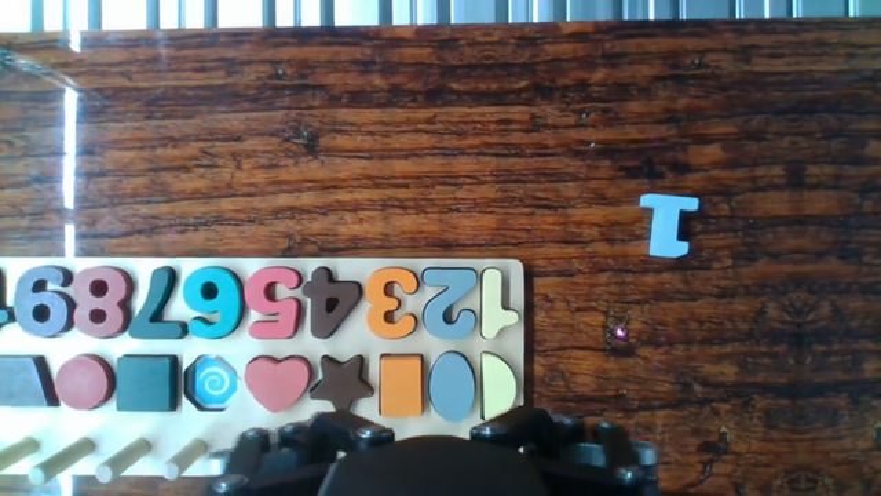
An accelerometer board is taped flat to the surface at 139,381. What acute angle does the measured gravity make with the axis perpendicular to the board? 4°.
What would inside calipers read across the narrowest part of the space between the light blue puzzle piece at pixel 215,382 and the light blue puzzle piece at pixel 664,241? 28.9 cm.
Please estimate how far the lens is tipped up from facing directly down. 1°.
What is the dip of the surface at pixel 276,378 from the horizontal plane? 2°.
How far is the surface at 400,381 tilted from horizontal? 5°.
